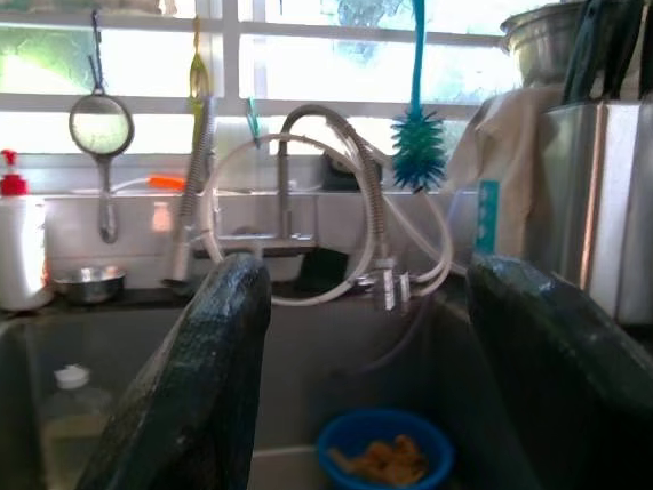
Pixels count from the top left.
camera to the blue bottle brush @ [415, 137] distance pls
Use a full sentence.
The distance between the lens and the blue bottle brush @ [415, 137] is 18.9 in.
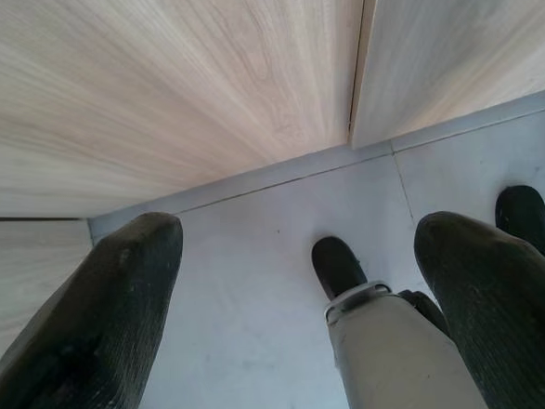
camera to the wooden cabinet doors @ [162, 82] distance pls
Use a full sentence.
The distance between the lens and the wooden cabinet doors @ [162, 82] is 9.7 in.
